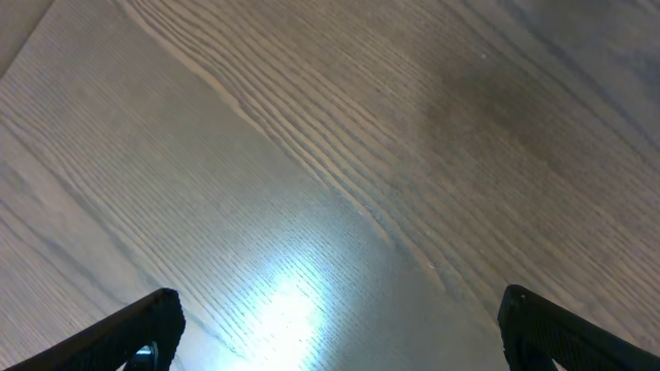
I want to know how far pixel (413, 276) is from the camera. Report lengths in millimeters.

Somewhere near 309 millimetres.

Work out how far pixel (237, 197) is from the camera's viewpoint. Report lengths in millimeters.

337 millimetres.

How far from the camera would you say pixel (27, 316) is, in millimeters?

Pixel (27, 316) sits about 372 millimetres away.

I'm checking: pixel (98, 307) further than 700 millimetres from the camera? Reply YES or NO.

NO

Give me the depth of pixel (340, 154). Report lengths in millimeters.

It's about 321 millimetres away.

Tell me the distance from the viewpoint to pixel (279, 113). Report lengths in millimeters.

331 millimetres from the camera.

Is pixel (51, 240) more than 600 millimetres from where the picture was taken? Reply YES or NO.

NO

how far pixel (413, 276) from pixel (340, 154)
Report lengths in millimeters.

About 133 millimetres, straight-line.

